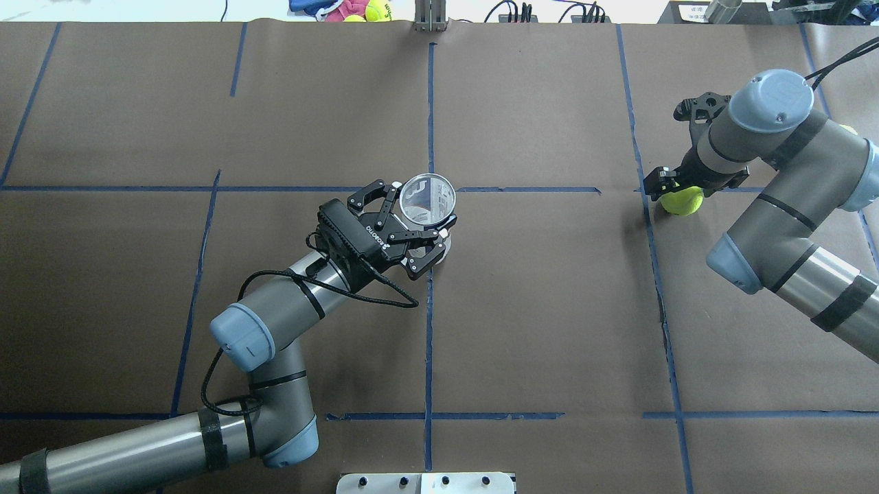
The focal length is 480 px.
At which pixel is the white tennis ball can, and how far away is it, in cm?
(426, 199), 74.5 cm
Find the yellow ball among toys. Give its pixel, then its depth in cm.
(376, 11), 111.3 cm
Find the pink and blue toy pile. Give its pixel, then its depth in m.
(324, 11), 1.163 m
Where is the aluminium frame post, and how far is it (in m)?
(429, 14), 0.990 m
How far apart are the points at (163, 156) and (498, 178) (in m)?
0.644
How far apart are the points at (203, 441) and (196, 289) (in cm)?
33.3
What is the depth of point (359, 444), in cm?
74.0
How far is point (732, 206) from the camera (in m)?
0.891
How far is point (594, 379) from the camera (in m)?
0.780
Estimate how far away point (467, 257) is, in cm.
85.3
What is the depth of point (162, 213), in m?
0.880
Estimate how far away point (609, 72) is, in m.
0.995
